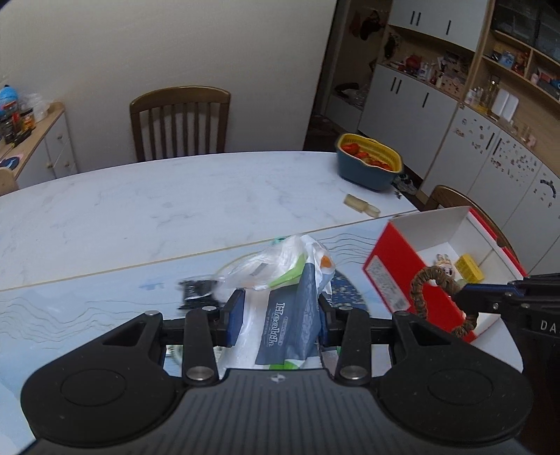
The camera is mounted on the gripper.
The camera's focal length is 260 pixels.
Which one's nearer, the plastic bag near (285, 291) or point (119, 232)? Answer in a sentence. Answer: Out of the plastic bag near (285, 291) and point (119, 232), closest to the camera is the plastic bag near (285, 291).
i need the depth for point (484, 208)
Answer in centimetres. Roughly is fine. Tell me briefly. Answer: Point (484, 208) lies at roughly 154 centimetres from the camera.
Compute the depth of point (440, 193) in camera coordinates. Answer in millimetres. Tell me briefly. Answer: The distance from the camera to point (440, 193) is 722 millimetres.
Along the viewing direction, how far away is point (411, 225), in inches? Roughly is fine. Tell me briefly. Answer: The distance from the camera to point (411, 225) is 16 inches.
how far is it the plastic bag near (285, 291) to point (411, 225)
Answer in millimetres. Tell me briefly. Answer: The plastic bag near (285, 291) and point (411, 225) are 351 millimetres apart.
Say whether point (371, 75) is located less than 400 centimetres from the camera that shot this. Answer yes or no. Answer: Yes.
